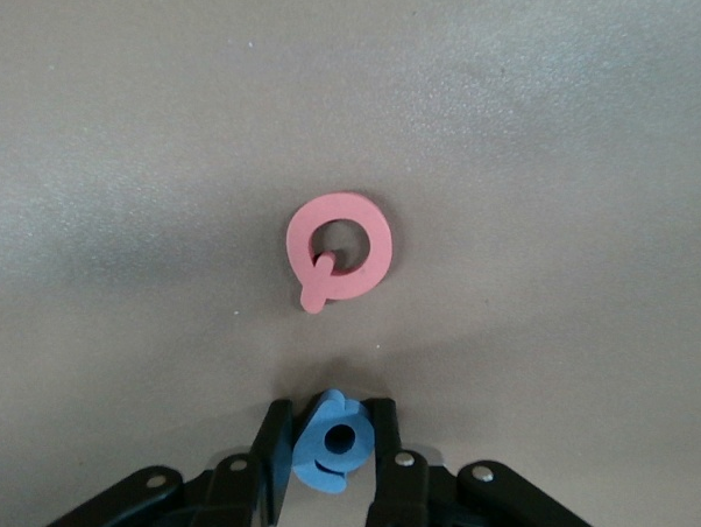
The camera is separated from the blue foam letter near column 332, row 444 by 154 millimetres.
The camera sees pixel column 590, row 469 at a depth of 158 millimetres.
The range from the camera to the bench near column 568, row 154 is 136 millimetres.
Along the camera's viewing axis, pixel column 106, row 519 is 96 millimetres out.
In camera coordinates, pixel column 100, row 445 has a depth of 163 millimetres.
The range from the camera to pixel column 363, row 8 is 129 millimetres.
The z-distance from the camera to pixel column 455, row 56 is 131 millimetres.
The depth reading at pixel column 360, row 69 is 133 millimetres.
